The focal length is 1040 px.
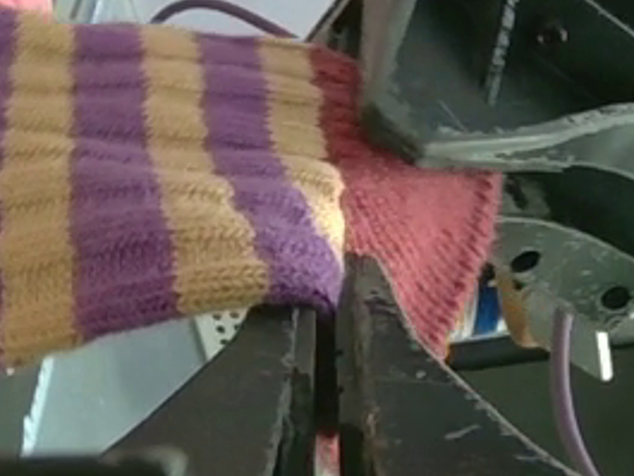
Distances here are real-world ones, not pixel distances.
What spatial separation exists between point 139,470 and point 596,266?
215mm

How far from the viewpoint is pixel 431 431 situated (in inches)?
3.38

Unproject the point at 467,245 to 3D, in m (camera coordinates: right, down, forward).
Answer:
(0.025, 0.001, 0.175)

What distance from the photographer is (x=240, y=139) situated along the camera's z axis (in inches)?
6.27

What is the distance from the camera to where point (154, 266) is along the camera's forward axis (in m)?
0.127

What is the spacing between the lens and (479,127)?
177 millimetres

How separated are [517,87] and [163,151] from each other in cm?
8.2

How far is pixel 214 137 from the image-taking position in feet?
0.518

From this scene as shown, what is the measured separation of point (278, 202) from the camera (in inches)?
5.50

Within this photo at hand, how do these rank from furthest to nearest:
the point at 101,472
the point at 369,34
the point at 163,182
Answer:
the point at 369,34, the point at 163,182, the point at 101,472

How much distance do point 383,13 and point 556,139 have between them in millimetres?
41

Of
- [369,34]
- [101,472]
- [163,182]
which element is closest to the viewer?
[101,472]

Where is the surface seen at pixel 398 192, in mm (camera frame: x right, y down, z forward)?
(13, -8, 168)

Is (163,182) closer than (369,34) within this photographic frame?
Yes

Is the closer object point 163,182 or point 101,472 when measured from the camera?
point 101,472

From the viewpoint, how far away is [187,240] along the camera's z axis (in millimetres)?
128

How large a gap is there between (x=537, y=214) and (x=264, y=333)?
120mm

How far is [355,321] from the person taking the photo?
11.4 cm

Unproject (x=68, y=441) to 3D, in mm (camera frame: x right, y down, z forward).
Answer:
(-140, 114, 598)

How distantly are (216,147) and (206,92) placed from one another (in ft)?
0.039

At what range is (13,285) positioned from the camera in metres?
0.129

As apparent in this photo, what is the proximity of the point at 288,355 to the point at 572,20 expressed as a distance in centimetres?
14.3
